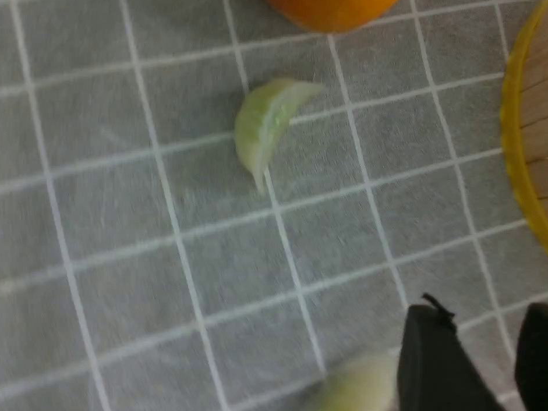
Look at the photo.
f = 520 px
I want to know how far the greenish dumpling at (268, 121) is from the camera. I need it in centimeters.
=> Approximately 24.6 cm
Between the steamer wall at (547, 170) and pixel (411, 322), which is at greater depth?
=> The steamer wall at (547, 170)
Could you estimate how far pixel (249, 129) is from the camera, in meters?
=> Approximately 0.245 m
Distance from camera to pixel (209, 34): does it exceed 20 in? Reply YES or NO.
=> NO
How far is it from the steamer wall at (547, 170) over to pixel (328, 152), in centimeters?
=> Approximately 10.5 cm
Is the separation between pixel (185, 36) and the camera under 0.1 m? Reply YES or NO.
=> NO
